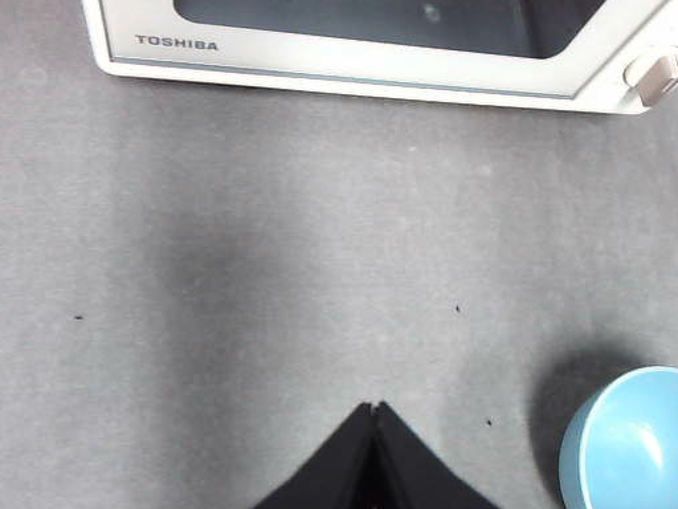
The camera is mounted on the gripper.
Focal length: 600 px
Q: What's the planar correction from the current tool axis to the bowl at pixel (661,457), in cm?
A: Right by 18.3cm / down by 15.8cm.
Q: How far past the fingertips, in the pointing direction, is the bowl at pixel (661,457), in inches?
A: 8.7in.
